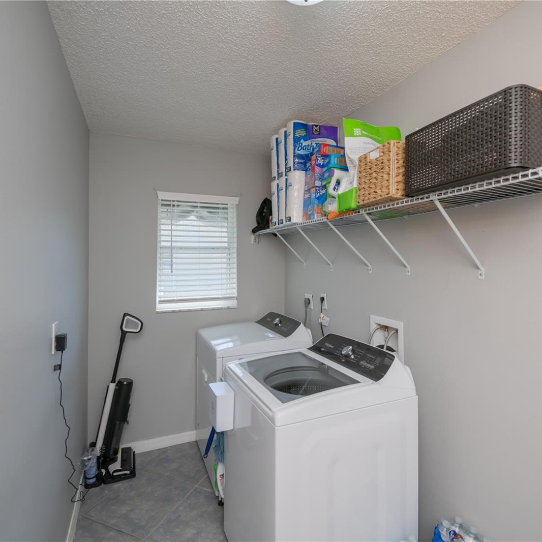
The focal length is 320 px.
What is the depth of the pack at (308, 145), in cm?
205.2
